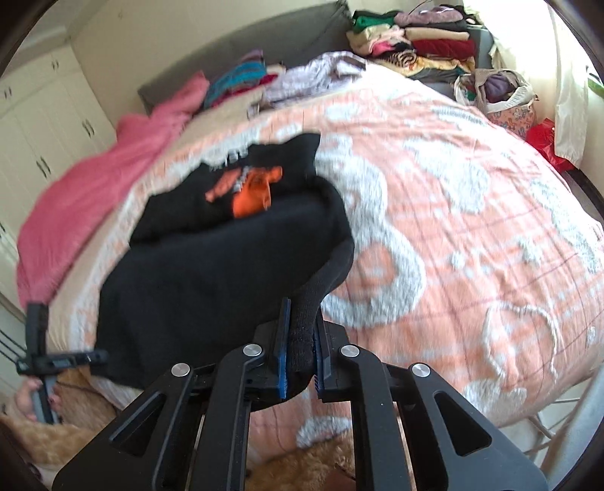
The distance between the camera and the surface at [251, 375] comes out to 6.5 centimeters.
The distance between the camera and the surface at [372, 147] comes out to 32.9 centimeters.
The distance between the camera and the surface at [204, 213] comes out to 32.1 centimeters.
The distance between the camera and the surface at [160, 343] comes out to 20.9 centimeters.
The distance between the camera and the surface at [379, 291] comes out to 17.6 centimeters.
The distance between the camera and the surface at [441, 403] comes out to 4.7 centimeters.
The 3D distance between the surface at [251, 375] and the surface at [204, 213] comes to 29.9 centimeters.
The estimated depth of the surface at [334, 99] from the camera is 57.7 centimeters.
